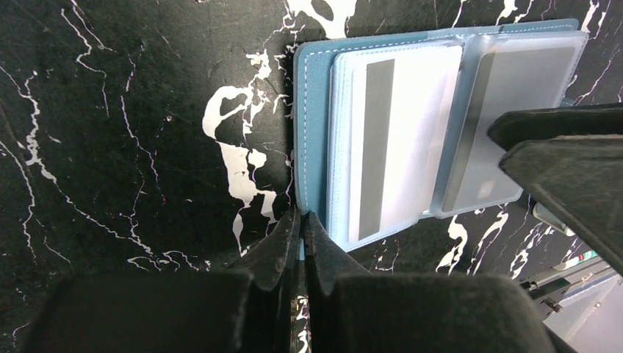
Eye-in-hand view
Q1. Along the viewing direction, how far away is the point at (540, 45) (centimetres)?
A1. I'd say 13.8 centimetres.

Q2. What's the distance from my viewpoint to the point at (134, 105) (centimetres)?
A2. It's roughly 10.0 centimetres from the lens.

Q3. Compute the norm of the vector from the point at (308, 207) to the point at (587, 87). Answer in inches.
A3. I get 7.9 inches.

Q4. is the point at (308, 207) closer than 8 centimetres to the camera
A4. No

